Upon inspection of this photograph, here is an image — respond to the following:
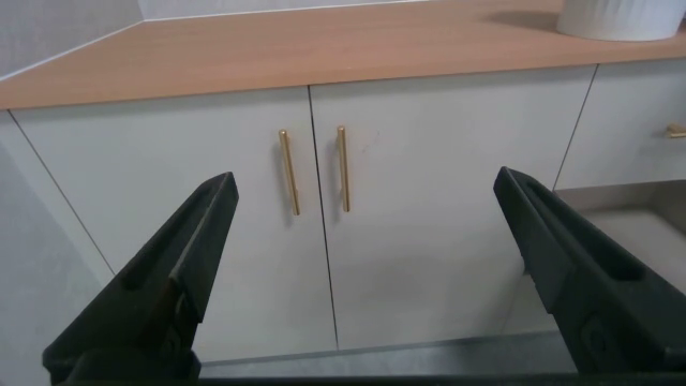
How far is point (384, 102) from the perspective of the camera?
0.46m

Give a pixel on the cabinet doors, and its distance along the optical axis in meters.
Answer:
[430, 214], 0.584 meters

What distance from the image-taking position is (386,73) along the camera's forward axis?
16.91 inches

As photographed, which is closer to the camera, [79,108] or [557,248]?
[557,248]

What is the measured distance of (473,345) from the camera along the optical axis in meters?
0.89

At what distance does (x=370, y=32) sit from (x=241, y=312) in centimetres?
57.9

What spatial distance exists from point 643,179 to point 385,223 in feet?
1.43

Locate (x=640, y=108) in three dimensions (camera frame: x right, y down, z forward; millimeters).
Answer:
(428, -122, 496)

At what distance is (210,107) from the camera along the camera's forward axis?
44.5cm

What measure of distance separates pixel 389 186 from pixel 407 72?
17.6 cm

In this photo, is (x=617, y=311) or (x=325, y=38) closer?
(x=617, y=311)

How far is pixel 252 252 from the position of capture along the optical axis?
60.4cm

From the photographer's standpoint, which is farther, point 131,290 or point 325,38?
point 325,38

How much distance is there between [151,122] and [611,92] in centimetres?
61.9

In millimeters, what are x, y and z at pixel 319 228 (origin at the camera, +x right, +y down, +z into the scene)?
(-35, 57, 584)

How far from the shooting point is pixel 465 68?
0.43 meters

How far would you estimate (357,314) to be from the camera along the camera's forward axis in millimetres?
737

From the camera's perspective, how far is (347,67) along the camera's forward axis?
429 mm
